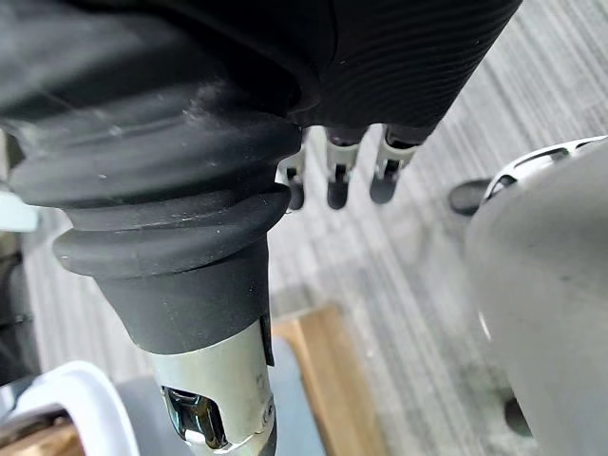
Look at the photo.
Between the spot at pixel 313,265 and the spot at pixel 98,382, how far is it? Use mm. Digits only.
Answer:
489
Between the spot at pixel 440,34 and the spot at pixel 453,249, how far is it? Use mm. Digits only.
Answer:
559
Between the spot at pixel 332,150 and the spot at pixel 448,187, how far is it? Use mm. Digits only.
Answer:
493
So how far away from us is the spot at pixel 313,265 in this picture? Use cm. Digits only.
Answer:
69.6
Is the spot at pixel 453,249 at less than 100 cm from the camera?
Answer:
yes
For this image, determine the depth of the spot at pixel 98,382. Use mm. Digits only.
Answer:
270
